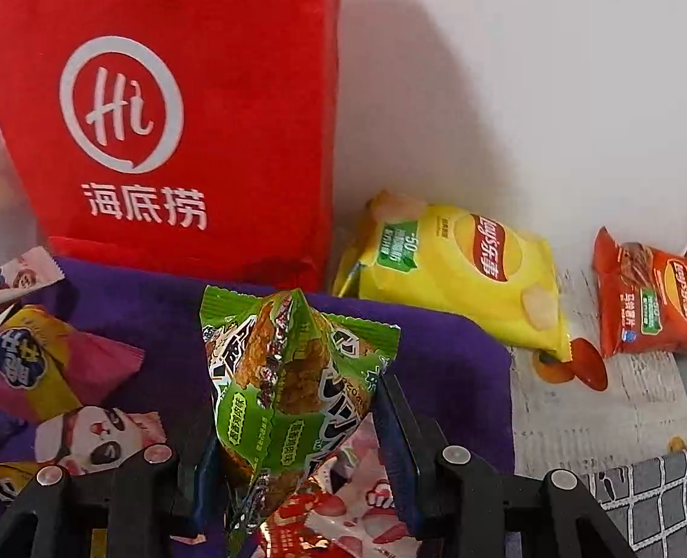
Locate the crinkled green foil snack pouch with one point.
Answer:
(293, 385)

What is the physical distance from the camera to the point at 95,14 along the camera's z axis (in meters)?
0.114

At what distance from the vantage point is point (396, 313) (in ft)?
0.766

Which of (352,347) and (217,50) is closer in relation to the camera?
(352,347)

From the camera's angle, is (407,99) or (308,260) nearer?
(308,260)

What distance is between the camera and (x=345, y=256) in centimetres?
26.6

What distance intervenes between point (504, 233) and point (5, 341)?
0.353m

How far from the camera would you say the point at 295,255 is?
0.712 feet

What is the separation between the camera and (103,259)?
23.8 cm

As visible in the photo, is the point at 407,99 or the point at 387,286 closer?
the point at 387,286

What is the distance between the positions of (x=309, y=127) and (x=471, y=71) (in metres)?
0.172

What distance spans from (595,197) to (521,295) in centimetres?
15.8

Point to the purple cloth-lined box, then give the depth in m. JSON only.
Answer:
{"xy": [445, 361], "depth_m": 0.222}

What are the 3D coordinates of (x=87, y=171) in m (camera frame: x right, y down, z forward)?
(-0.159, -0.069, 0.187)

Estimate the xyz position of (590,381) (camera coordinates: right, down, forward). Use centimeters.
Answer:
(20.6, 8.1, 25.0)

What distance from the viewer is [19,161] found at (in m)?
0.177

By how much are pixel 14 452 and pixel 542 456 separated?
0.349 metres

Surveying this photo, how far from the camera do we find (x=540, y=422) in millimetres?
220

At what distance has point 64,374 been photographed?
6.28 inches
